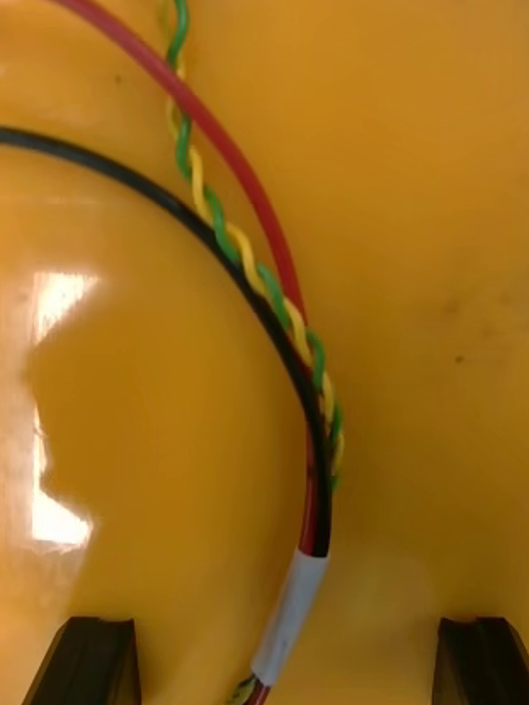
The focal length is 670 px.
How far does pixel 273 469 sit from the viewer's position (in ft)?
0.292

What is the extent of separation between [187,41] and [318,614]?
7.8 centimetres

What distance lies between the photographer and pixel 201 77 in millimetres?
69

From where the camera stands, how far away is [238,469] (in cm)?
8.9

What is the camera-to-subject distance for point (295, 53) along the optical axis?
0.223 ft

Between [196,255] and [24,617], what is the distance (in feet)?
0.202

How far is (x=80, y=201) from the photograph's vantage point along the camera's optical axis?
0.247 ft

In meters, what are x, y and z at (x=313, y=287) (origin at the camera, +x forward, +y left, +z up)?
(0.078, -0.006, 0.008)

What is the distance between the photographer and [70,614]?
0.101m

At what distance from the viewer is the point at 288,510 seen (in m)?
0.092

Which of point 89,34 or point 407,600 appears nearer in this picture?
point 89,34

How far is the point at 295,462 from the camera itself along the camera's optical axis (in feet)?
0.290

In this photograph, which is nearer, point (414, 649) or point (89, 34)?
point (89, 34)

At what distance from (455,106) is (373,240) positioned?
17 millimetres

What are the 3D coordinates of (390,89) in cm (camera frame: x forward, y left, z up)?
(6.9, -1.3, 2.8)

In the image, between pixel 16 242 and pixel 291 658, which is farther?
pixel 291 658

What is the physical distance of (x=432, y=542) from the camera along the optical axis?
0.093 metres

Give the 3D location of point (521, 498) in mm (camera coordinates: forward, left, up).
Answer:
(89, -34, -19)

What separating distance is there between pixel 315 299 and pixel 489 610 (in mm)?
54
